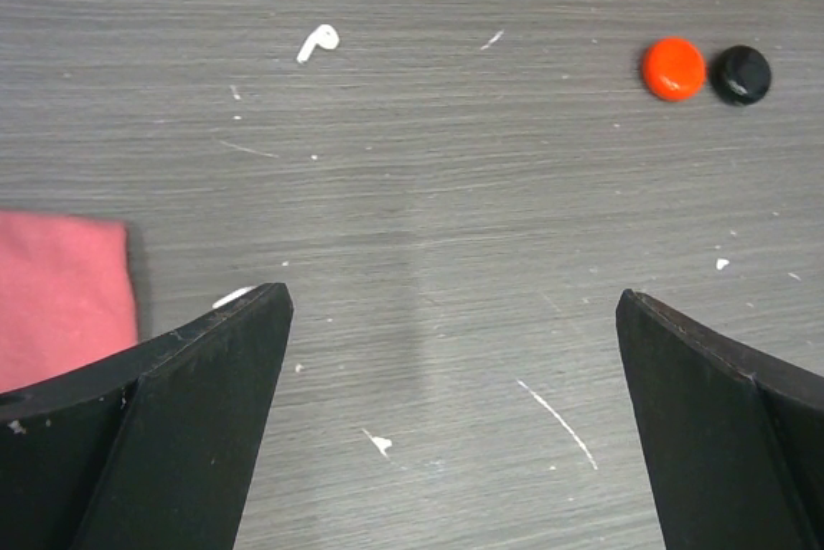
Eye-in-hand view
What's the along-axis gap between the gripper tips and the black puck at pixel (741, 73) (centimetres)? Approx. 29.3 centimetres.
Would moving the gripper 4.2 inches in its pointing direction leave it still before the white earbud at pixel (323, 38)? yes
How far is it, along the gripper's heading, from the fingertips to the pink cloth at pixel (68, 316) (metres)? 0.075 metres in the pointing direction.
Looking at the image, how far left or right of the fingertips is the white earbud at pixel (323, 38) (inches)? 3.6 inches to the left or so.
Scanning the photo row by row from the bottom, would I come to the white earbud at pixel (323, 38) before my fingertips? No.
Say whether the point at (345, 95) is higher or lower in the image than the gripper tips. The point at (345, 95) is higher in the image.
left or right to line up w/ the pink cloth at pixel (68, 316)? That's left.
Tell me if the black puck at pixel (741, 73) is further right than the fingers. yes
